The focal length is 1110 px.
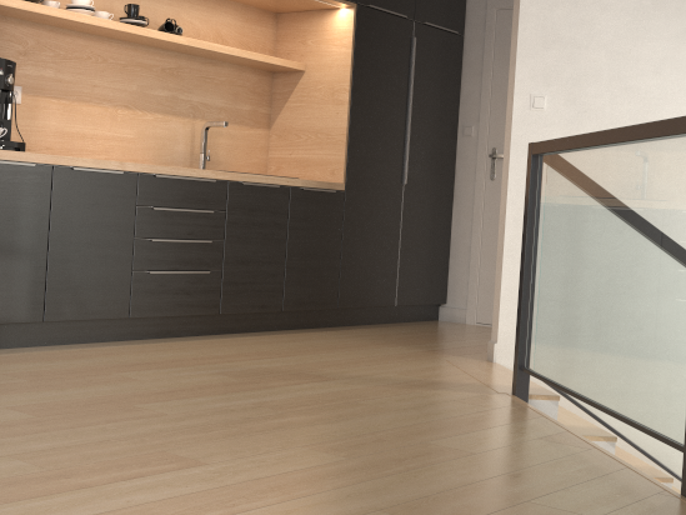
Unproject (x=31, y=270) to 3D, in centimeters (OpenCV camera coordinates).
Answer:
(-135, 6, 473)

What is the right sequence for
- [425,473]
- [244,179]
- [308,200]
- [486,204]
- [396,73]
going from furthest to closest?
1. [486,204]
2. [396,73]
3. [308,200]
4. [244,179]
5. [425,473]

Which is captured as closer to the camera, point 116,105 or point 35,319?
point 35,319

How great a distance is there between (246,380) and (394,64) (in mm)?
3029

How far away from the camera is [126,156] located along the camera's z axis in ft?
19.3

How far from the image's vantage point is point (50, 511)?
2357mm

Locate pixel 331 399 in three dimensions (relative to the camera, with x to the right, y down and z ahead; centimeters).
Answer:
(-4, 51, 404)

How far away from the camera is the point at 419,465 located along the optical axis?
3.07m

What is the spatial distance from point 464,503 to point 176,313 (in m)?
2.98

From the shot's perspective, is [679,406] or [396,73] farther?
[396,73]

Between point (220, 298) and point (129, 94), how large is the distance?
1209 millimetres

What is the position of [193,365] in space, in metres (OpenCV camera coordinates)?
(-0.63, 0.45, 4.62)

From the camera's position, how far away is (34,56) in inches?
211

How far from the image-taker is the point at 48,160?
476 cm

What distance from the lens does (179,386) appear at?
160 inches

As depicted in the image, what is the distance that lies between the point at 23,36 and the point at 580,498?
3.67 meters

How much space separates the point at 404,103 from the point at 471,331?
147 centimetres

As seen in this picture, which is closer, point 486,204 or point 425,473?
point 425,473

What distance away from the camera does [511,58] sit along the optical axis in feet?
17.9

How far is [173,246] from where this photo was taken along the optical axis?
17.7 feet

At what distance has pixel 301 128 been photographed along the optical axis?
21.8 feet

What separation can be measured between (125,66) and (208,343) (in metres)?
1.58

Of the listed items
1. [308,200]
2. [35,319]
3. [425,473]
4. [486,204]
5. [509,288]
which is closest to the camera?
[425,473]
